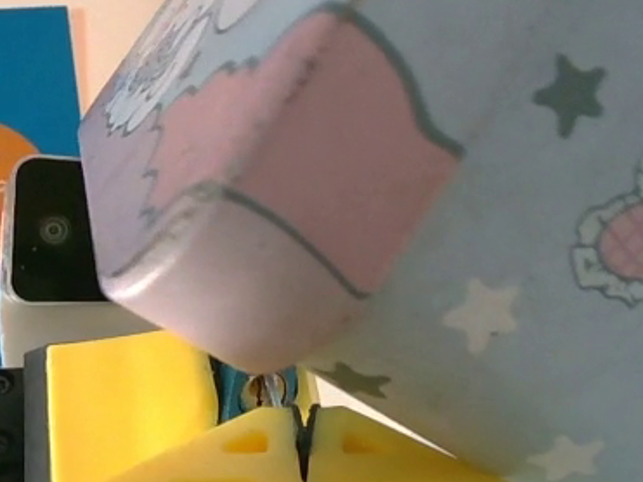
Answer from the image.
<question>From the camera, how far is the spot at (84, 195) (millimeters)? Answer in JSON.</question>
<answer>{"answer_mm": 195}</answer>
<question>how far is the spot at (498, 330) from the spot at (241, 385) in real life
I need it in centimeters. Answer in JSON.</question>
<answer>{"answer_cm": 5.5}</answer>
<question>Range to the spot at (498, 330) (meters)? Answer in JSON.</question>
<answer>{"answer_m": 0.068}</answer>
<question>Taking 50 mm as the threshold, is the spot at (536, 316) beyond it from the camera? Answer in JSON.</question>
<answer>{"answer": true}</answer>
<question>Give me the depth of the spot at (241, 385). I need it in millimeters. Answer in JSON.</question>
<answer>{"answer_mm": 111}</answer>
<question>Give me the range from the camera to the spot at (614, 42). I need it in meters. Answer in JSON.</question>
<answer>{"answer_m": 0.062}</answer>
